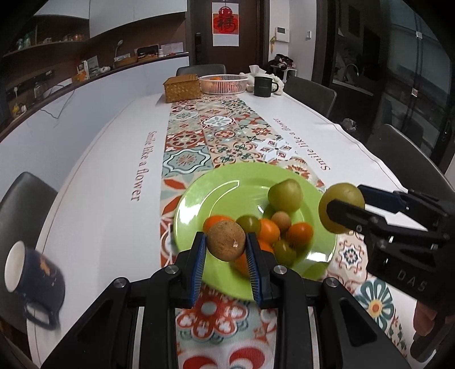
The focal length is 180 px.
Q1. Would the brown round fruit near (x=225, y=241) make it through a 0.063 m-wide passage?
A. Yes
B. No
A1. A

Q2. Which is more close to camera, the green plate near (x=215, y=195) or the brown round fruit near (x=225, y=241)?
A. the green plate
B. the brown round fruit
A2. B

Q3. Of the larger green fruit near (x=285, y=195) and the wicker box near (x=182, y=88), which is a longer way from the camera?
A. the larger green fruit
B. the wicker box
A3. B

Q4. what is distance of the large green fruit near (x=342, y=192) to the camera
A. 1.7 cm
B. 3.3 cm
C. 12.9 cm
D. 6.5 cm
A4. C

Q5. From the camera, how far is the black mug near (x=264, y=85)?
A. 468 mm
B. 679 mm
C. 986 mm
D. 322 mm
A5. B

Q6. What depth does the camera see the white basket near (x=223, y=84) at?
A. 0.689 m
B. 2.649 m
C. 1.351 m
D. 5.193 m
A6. A

